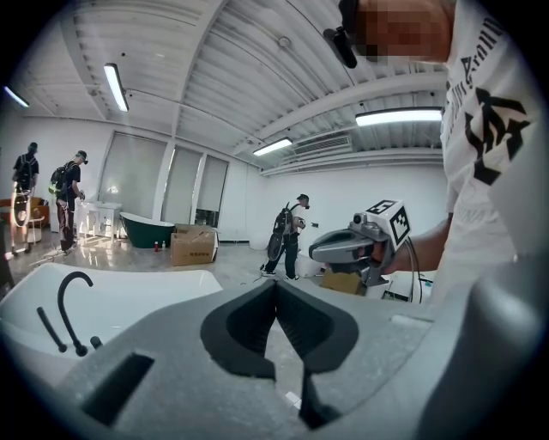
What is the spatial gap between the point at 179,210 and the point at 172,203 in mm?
287

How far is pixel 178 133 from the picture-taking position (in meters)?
2.548

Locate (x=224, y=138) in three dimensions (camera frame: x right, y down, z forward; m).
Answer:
(-1.371, -2.136, 3.056)

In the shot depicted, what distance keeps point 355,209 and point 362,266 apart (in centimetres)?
296.3

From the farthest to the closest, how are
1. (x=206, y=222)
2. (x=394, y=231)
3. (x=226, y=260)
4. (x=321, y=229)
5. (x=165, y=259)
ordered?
(x=206, y=222), (x=321, y=229), (x=226, y=260), (x=165, y=259), (x=394, y=231)

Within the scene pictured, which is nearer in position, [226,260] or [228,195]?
[226,260]

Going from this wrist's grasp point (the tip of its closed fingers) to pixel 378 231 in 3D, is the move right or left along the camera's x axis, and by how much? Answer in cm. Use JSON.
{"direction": "right", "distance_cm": 16.6}

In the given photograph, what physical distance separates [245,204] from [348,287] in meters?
3.826

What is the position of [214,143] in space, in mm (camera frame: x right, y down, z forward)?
(-1752, -2146, 3220)

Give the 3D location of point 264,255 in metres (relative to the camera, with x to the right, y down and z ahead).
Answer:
(-0.297, 1.065, 3.561)

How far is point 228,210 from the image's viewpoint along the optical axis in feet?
13.444

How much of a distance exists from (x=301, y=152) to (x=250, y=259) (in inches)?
113.20

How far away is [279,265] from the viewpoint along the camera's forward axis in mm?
3009

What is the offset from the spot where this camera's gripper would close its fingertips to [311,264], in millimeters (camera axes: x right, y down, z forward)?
(745, 901, 2420)

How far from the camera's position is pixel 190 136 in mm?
2769

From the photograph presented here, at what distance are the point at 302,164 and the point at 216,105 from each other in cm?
237.2

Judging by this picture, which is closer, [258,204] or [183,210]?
[183,210]

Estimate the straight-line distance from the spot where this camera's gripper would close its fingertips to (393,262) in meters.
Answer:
0.210

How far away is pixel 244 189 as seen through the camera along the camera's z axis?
172.30 inches

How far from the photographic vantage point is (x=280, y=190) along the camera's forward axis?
4289 mm

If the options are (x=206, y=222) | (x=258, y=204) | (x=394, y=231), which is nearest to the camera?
(x=394, y=231)

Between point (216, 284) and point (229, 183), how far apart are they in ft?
12.003

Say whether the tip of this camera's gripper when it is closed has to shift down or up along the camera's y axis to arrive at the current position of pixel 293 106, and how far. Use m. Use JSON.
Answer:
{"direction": "up", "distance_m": 1.878}

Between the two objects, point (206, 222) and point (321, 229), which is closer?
point (321, 229)

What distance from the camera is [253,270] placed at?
2539 mm

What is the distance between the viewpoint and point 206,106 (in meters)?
1.821

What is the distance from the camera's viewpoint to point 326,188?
10.485 feet
